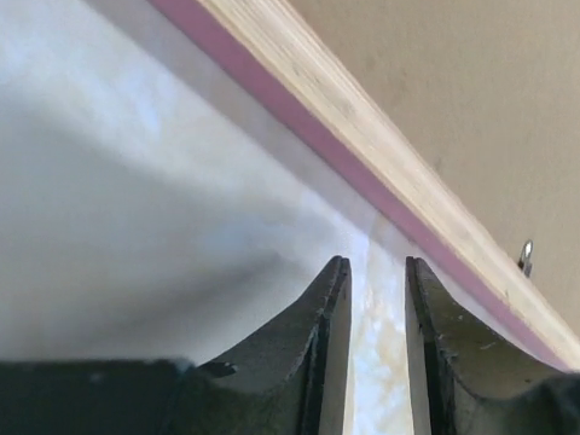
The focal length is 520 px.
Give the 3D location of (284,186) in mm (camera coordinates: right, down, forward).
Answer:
(-1, -9, 150)

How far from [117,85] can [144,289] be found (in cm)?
4.8

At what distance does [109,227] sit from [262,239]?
4.1cm

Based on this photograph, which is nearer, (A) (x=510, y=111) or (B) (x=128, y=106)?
(B) (x=128, y=106)

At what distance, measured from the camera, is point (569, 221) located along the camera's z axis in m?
0.234

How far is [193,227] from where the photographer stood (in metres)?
0.138

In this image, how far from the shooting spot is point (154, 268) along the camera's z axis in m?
0.135

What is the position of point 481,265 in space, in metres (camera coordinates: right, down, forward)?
(0.069, 0.017, 0.182)

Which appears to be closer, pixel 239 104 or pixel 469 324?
pixel 469 324

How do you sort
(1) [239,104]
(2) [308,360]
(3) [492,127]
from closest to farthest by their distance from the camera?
(2) [308,360], (1) [239,104], (3) [492,127]

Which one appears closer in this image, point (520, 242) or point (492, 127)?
point (492, 127)

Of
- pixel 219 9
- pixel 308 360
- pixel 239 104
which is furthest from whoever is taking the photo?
pixel 239 104

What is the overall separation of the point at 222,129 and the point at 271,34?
29 millimetres

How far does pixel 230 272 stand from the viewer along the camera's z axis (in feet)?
0.481

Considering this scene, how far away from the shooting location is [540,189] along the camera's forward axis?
0.214m

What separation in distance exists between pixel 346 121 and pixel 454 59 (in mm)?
59

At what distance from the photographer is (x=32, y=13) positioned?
0.108 meters

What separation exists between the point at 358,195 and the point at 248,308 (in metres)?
0.049

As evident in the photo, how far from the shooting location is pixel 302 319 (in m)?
0.101

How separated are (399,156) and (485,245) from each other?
0.060 meters

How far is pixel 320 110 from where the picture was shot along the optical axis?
0.421ft

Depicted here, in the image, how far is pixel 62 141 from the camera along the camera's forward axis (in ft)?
0.384

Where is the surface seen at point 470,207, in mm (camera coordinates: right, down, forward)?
(67, -4, 187)
